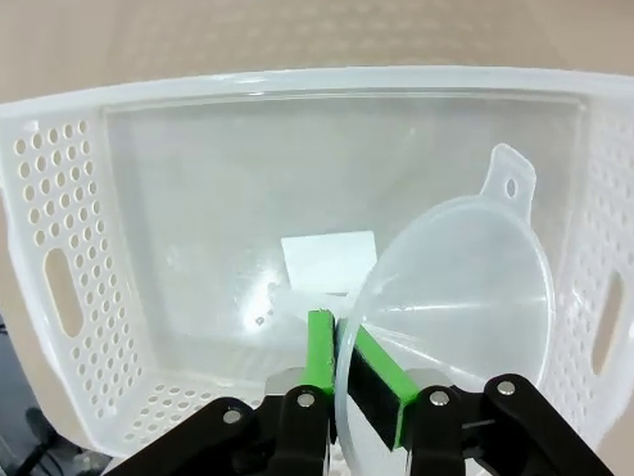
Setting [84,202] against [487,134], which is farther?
[84,202]

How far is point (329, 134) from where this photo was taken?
0.731ft

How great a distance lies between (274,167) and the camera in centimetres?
23.6

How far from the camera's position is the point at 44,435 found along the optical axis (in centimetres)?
182.3

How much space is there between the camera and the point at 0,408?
190.1 centimetres

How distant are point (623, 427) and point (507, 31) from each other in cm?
27.1

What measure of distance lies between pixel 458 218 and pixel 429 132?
56 millimetres

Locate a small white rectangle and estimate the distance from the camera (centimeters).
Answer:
(329, 261), 25.0 centimeters

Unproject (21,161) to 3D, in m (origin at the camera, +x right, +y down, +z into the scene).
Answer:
(-0.146, -0.036, 0.194)

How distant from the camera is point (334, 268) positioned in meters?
0.25

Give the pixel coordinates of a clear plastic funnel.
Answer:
[462, 273]

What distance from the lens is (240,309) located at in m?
0.28

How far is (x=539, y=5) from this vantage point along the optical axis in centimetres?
17.6

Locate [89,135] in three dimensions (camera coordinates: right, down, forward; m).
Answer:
(-0.132, -0.058, 0.242)

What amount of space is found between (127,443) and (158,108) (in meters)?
0.20

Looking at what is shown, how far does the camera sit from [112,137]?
0.25 meters

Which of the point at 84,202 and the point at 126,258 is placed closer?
the point at 84,202

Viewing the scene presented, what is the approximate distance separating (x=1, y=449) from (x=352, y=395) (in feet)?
9.85

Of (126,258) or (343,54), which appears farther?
(126,258)
